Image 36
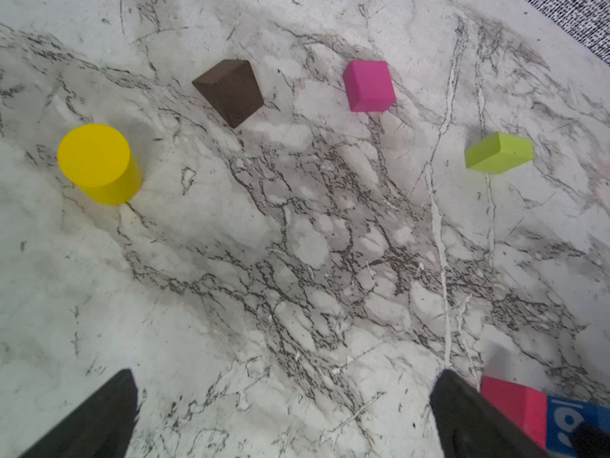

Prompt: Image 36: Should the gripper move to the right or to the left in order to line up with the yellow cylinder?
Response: left

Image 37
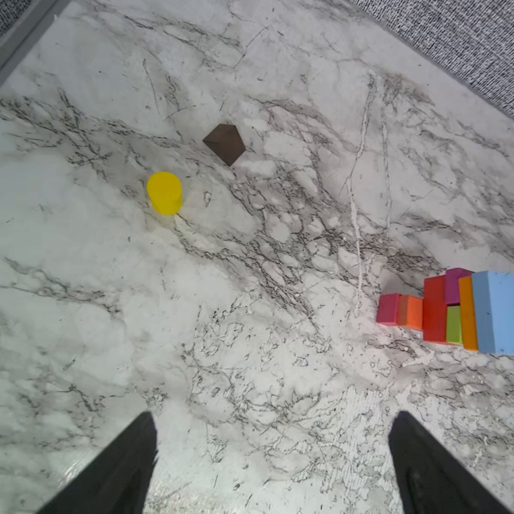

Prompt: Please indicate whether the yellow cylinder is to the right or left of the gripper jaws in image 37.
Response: left

